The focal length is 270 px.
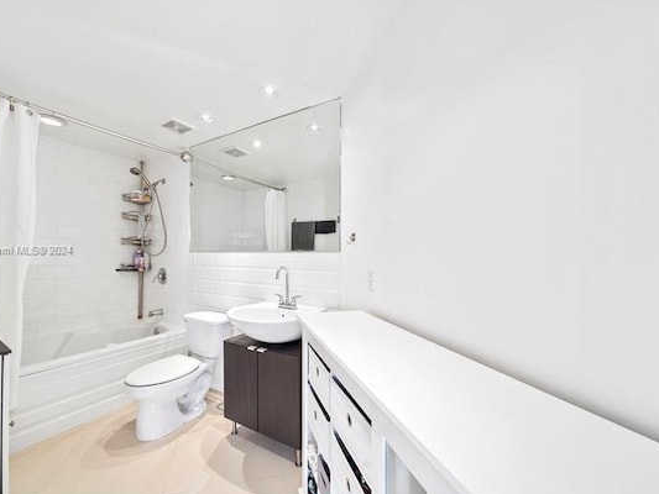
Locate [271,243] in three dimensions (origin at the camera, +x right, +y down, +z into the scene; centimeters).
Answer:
(-49, -2, 214)

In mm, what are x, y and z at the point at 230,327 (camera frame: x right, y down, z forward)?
(-842, 678, 2150)

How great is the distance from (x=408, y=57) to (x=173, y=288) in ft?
9.11

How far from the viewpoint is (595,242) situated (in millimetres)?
589

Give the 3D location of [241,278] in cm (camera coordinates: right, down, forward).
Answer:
(-78, 28, 226)

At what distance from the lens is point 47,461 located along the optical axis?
4.69ft

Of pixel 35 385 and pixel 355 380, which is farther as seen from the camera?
pixel 35 385

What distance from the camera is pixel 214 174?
8.26 feet

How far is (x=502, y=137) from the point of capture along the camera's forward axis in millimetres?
790

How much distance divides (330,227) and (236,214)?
3.26ft

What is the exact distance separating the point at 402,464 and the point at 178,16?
182cm

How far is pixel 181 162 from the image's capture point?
8.57ft

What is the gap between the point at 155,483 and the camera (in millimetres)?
1345

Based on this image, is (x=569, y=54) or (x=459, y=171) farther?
(x=459, y=171)

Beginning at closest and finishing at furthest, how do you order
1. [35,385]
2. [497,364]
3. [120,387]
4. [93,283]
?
1. [497,364]
2. [35,385]
3. [120,387]
4. [93,283]

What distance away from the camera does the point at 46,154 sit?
2.18 meters

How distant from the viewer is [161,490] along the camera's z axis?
1.31m

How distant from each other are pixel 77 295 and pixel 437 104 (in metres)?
3.30

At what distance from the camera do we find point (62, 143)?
89.3 inches

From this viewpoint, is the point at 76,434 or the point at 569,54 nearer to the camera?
the point at 569,54

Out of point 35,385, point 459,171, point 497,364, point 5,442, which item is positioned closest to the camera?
point 497,364

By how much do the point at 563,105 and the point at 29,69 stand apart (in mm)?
2471

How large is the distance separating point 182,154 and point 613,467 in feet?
9.94
